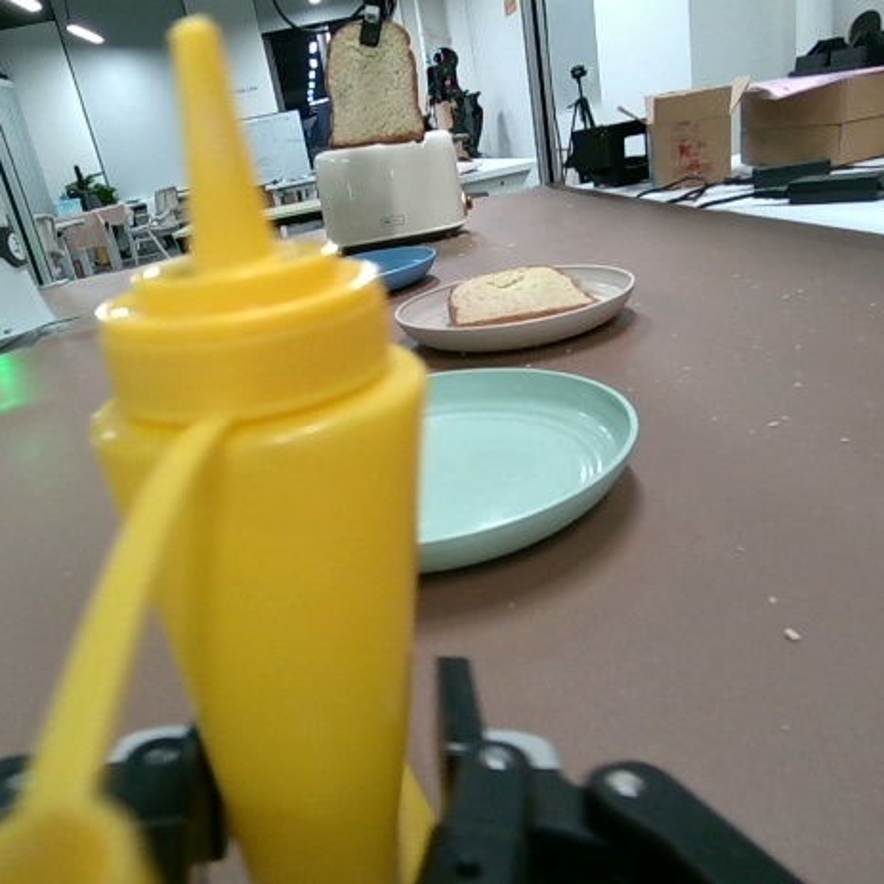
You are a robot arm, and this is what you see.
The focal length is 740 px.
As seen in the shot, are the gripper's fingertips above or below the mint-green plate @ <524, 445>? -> The gripper's fingertips appear below the mint-green plate @ <524, 445> in the shot.
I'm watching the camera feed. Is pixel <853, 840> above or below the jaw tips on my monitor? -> Pixel <853, 840> appears below the jaw tips in the picture.
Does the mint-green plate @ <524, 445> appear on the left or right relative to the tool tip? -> The answer is right.
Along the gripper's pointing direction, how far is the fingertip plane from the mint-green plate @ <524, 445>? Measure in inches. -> Approx. 8.7 in.
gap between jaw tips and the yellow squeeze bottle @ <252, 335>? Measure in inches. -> I estimate 4.4 in.
